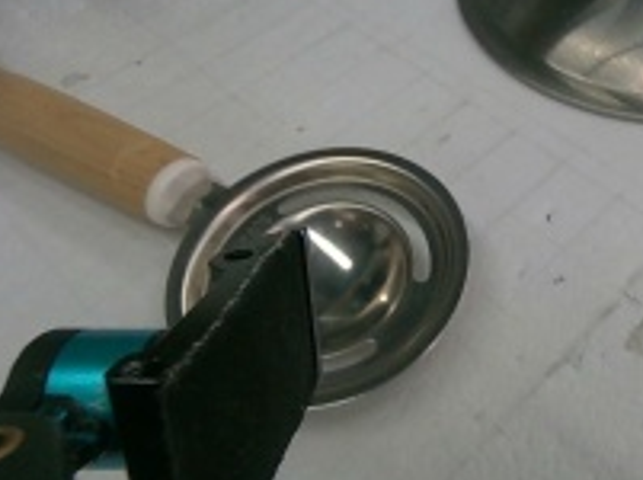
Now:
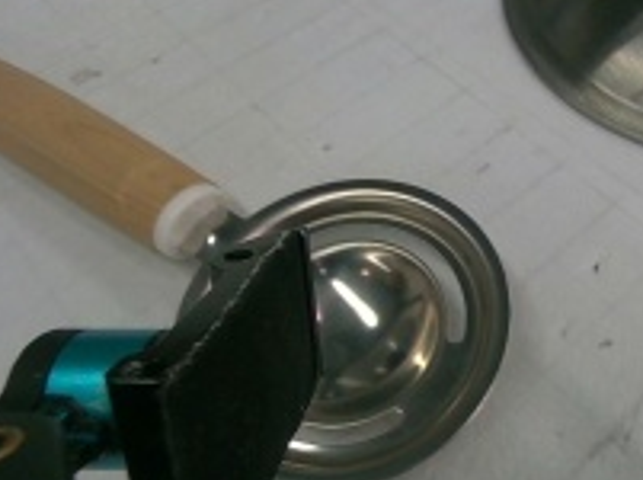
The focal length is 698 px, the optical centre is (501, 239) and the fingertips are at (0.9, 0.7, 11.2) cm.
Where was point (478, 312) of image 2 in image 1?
[442, 259]
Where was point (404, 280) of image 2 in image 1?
[374, 229]
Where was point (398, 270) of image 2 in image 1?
[368, 222]
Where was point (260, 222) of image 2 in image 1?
[243, 189]
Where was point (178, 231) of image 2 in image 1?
[168, 199]
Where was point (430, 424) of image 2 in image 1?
[399, 349]
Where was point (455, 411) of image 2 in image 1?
[420, 339]
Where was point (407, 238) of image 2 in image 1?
[378, 197]
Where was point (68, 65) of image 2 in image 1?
[58, 71]
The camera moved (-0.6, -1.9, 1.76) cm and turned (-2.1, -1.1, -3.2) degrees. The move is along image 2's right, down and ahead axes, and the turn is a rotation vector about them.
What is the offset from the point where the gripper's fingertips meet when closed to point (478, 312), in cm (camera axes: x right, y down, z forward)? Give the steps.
Match in image 1: (442, 259)
Lens distortion: small
Corrected for the turn = (442, 259) rotated by (2.1, 1.1, 3.2) degrees = (455, 230)
Shift in y = 230 - 312 = -82 px
Pixels from centre = 230 - 239 = -9 px
Depth = (focal length * move down - pixels from centre * move ahead) / shift = (698 * (-1.9) - (-9) * 1.76) / (-82) = (-1326.2 - (-15.84)) / (-82) = -1310.36 / (-82) = 16.0 cm
Right of the camera = (x - centre x) * depth / focal length = (478 - 501) * 16.0 / 698 = -0.5 cm
Down from the camera = (y - centre y) * depth / focal length = (312 - 239) * 16.0 / 698 = 1.7 cm
Offset = (right, down, depth) - fingertips = (-0.5, 1.7, 16.0) - (0.9, 0.7, 11.2) = (-1.4, 1.0, 4.8) cm
If I closed now, would that point be between the fingertips? no
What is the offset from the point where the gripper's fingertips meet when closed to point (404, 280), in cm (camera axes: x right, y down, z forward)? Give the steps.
Match in image 1: (374, 229)
Lens distortion: small
Corrected for the turn = (374, 229) rotated by (2.1, 1.1, 3.2) degrees = (389, 197)
Shift in y = 197 - 280 = -83 px
Pixels from centre = 197 - 239 = -42 px
Depth = (focal length * move down - pixels from centre * move ahead) / shift = (698 * (-1.9) - (-42) * 1.76) / (-83) = (-1326.2 - (-73.92)) / (-83) = -1252.28 / (-83) = 15.1 cm
Right of the camera = (x - centre x) * depth / focal length = (404 - 501) * 15.1 / 698 = -2.1 cm
Down from the camera = (y - centre y) * depth / focal length = (280 - 239) * 15.1 / 698 = 0.9 cm
Offset = (right, down, depth) - fingertips = (-2.1, 0.9, 15.1) - (0.9, 0.7, 11.2) = (-3.0, 0.2, 3.9) cm
If I closed now, would that point be between the fingertips? no
